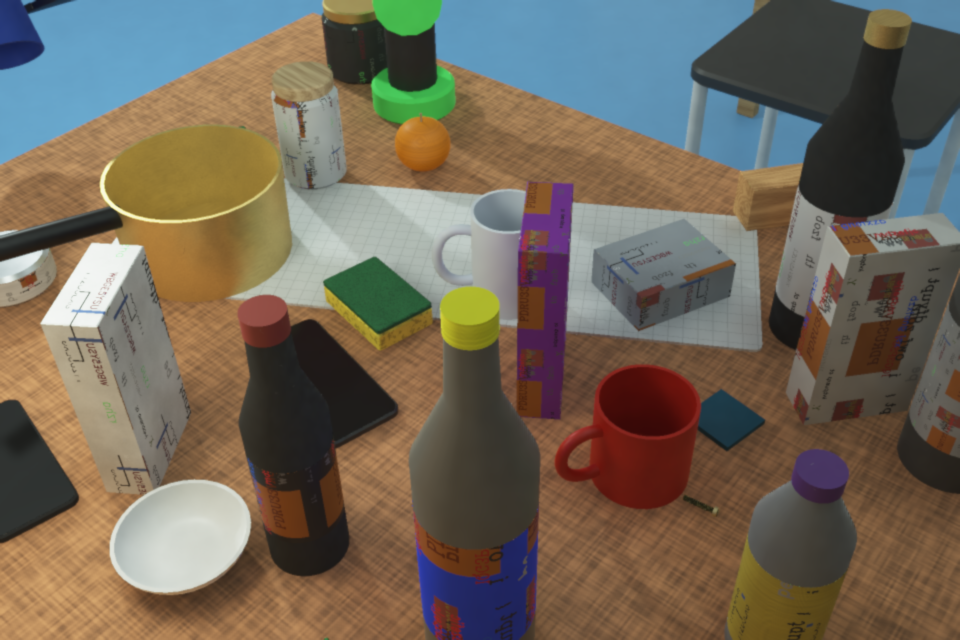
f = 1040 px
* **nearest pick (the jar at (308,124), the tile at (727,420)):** tile
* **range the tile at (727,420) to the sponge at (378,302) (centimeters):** 32.6
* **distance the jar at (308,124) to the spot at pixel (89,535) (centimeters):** 47.8
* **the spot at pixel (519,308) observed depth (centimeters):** 79.6
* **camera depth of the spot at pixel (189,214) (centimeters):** 109.5
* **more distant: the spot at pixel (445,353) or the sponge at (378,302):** sponge at (378,302)
